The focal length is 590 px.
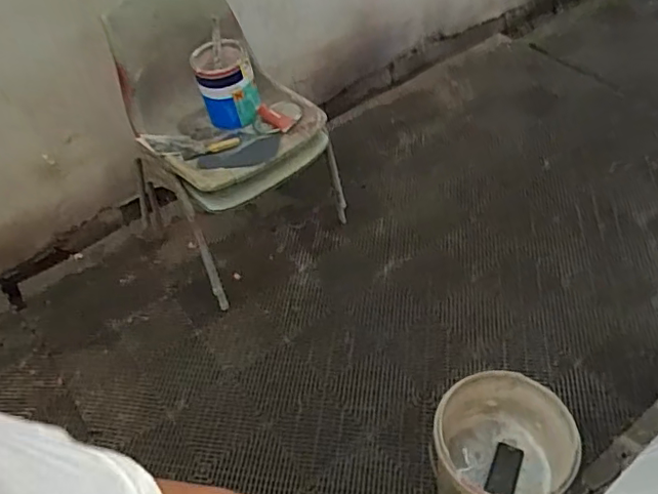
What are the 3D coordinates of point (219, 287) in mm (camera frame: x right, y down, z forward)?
(-340, 126, 1844)

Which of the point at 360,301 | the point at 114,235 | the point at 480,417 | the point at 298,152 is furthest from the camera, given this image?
the point at 114,235

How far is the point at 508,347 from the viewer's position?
1.736m

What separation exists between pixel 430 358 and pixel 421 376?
2.71 inches

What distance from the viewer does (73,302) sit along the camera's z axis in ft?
6.395

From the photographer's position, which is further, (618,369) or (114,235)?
(114,235)

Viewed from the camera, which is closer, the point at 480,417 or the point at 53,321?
the point at 480,417

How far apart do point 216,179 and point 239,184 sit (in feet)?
0.272

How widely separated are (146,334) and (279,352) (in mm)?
431

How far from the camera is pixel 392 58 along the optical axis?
8.380ft

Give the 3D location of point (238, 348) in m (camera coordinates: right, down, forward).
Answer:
(-0.271, 0.305, 1.771)

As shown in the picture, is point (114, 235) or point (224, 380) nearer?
point (224, 380)

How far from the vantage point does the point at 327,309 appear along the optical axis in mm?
1810

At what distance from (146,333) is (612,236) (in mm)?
1540

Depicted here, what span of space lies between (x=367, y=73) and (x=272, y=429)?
1571 millimetres

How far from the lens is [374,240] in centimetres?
198.9

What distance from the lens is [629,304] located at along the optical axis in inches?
74.34

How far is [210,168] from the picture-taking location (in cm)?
156.4

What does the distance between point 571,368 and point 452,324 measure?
1.151 feet

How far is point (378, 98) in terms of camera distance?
240.6 centimetres

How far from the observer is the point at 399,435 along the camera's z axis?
1.576 meters

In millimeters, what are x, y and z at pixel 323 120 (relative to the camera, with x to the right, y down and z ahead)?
(-16, -360, 1687)

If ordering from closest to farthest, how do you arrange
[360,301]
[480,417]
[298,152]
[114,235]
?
[480,417]
[298,152]
[360,301]
[114,235]
